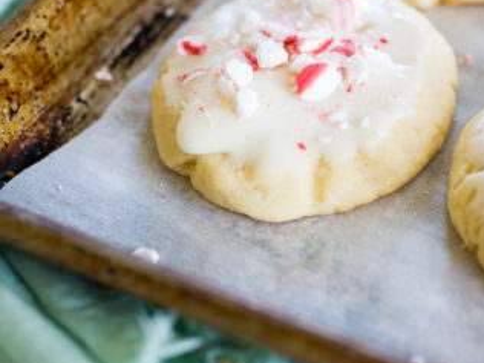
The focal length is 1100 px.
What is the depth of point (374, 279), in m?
0.22
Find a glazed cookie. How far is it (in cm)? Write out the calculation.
Position in the image: (305, 100)
Opposite edges: (155, 127), (455, 72)
Size in the image = √((455 - 155)² + (127 - 72)²) = 305 px
True size ≈ 6.4 cm
Distance = focal length · true size / size in the image = 1100 · 6.4 / 305 = 23.1 cm
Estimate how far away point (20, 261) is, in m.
0.22
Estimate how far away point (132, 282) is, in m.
0.20
